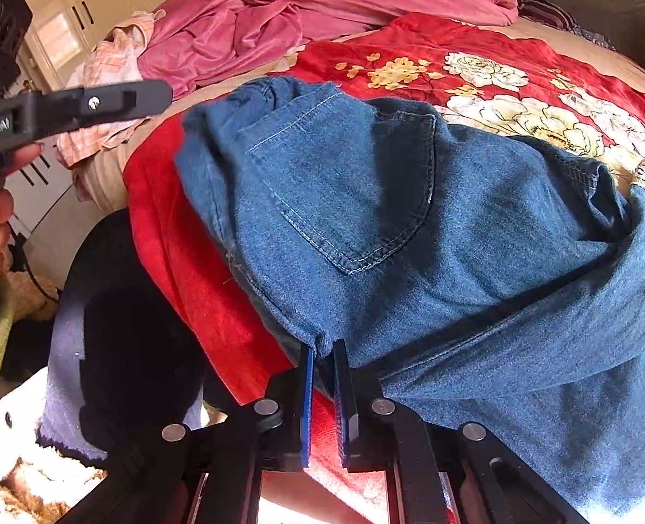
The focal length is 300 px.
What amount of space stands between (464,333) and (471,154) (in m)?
0.078

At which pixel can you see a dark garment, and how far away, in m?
[130,306], 0.222 m

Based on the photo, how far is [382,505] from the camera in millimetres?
102

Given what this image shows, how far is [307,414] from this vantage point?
0.075 m

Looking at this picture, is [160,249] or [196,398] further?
[196,398]

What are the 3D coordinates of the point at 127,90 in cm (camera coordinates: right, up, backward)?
(-8.5, 7.7, -9.3)

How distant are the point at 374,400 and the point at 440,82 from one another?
0.320 metres

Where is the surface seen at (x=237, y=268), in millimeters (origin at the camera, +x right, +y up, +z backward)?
(-39, -3, -133)

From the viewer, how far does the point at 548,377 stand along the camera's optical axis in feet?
0.275

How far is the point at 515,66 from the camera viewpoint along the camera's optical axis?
0.287 m

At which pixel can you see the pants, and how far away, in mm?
[468, 248], 110 mm

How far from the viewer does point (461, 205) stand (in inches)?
4.44

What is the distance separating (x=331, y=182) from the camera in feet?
0.490

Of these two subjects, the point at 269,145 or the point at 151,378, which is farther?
the point at 151,378

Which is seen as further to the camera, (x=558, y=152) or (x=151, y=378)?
(x=151, y=378)

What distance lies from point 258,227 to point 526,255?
4.67 inches

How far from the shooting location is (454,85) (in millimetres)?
252

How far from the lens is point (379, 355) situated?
0.374 feet

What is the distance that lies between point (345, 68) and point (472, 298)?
351 mm
